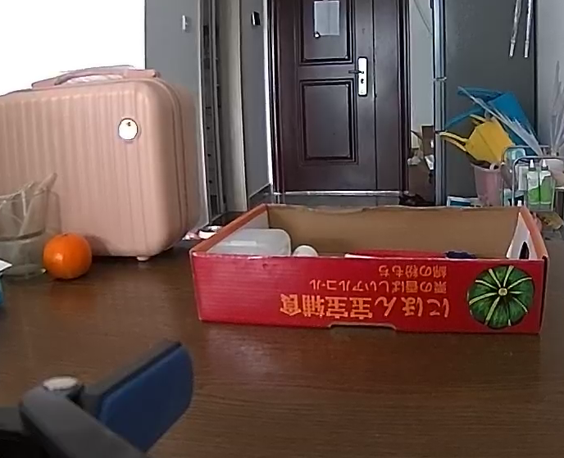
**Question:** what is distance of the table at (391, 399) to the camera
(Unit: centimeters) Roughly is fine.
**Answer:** 42cm

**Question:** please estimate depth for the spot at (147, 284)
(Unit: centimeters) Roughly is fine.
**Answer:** 71cm

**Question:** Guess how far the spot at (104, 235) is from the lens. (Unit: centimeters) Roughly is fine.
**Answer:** 80cm

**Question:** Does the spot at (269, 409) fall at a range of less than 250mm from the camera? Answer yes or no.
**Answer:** no

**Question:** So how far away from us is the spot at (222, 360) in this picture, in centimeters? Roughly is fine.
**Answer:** 51cm

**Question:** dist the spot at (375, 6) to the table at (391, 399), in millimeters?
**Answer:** 4750mm

